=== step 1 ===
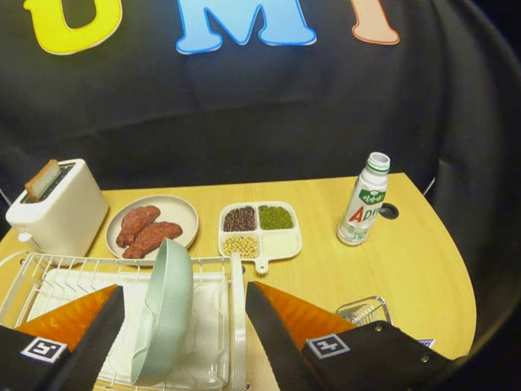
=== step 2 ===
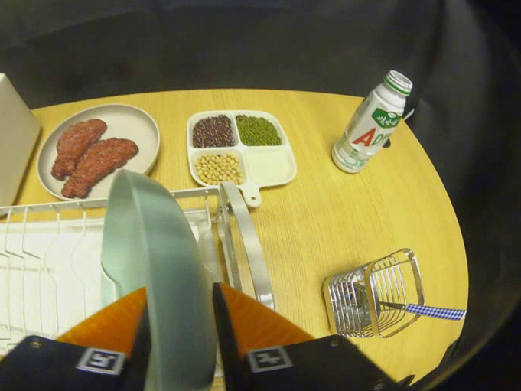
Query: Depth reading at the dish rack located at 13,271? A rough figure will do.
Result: approximately 7 inches
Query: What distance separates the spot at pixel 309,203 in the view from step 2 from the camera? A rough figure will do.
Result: approximately 14 inches
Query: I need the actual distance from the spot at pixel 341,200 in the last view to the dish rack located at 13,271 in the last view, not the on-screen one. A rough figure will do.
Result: approximately 18 inches
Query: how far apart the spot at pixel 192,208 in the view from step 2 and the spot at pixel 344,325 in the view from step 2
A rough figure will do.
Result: approximately 10 inches
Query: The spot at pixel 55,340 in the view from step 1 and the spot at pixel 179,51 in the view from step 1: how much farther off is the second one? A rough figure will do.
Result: approximately 16 inches
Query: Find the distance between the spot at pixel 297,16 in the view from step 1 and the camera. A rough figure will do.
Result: approximately 18 inches
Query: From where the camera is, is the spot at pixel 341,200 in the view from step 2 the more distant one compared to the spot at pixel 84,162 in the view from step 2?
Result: yes
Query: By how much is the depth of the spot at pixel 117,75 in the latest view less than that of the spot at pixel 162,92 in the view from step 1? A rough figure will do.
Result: 4 inches
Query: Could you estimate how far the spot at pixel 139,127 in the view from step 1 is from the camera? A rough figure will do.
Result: approximately 23 inches
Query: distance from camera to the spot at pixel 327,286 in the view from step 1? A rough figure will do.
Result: approximately 15 inches
